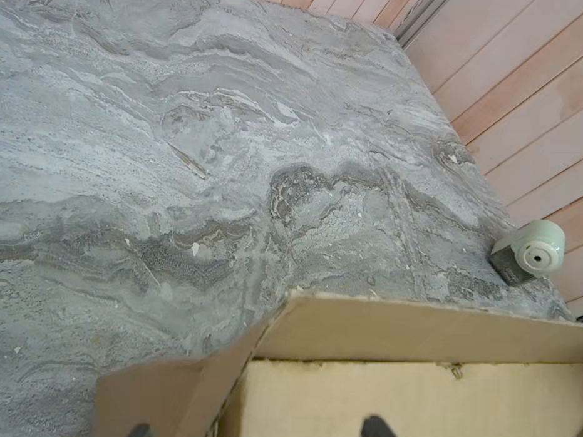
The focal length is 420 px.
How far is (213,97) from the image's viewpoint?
1.631 feet

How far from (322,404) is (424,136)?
2.180 feet

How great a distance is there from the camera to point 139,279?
34.4 cm

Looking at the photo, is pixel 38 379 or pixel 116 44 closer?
pixel 38 379

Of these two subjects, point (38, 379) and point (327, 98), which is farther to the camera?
point (327, 98)

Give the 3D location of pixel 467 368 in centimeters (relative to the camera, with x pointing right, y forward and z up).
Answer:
(8.3, 21.2, -6.7)

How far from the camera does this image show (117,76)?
429mm

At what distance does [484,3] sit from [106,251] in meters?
0.820

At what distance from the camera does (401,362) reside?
0.188 meters

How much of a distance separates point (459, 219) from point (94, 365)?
562 millimetres

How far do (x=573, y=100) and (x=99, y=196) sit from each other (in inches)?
30.70

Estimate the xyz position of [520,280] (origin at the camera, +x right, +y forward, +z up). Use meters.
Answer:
(0.333, 0.654, -0.084)

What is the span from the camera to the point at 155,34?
0.491m

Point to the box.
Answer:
[403,419]

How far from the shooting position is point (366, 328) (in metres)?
0.153

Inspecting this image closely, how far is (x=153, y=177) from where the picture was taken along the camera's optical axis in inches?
15.60

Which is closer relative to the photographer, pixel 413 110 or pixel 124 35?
pixel 124 35

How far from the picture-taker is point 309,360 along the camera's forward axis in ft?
0.521
